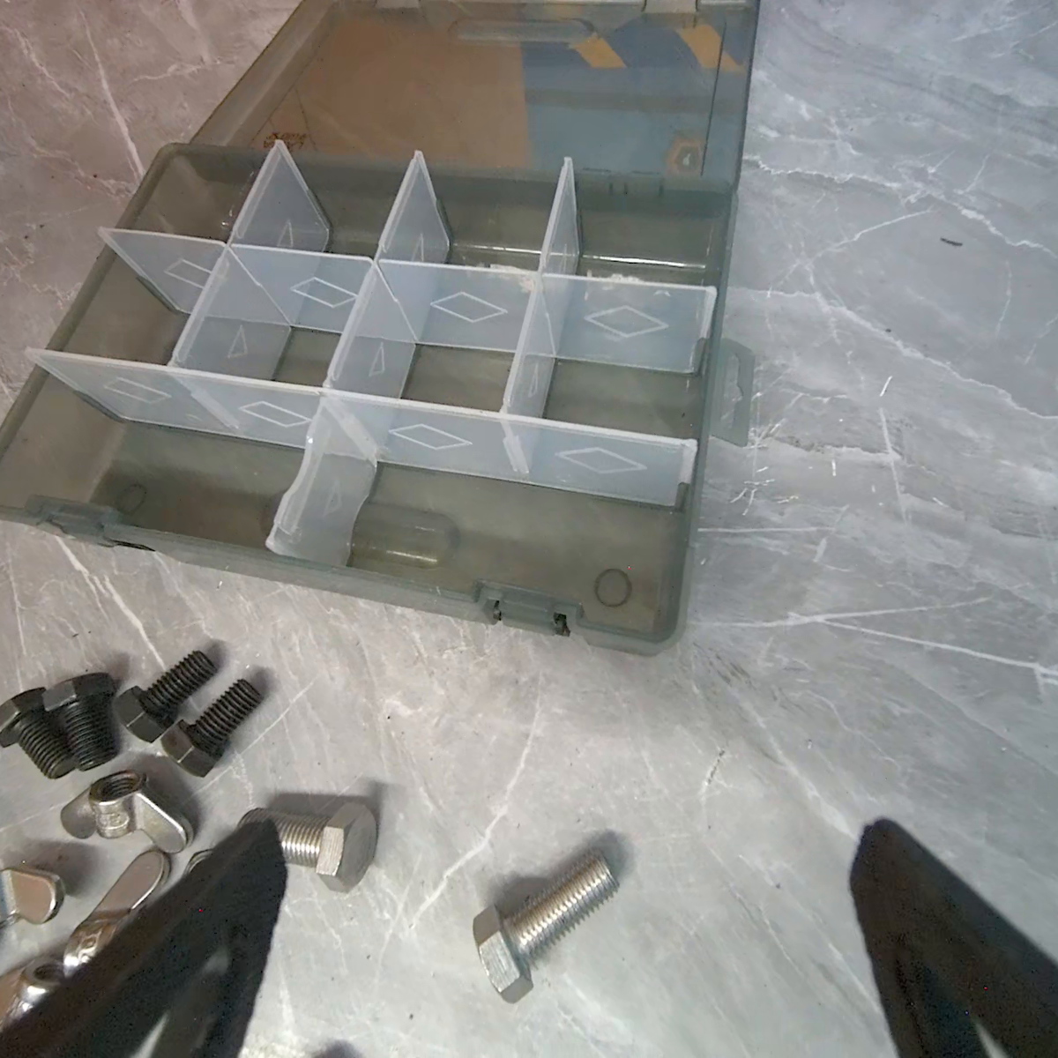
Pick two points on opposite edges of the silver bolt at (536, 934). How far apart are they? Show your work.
Real size ≈ 4.9 cm
Edges: (484, 965), (616, 887)
Apparent size = √((616 − 484)² + (965 − 887)²) = 153 px
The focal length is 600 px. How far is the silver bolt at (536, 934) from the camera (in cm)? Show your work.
Distance = focal length × real size / apparent size = 600 × 4.9 / 153 = 19.2 cm
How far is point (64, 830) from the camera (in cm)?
24.4
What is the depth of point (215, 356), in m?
0.269
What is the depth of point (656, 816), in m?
0.223
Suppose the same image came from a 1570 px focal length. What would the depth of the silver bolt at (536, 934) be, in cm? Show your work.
Distance = focal length × real size / apparent size = 1570 × 4.9 / 153 = 50.3 cm
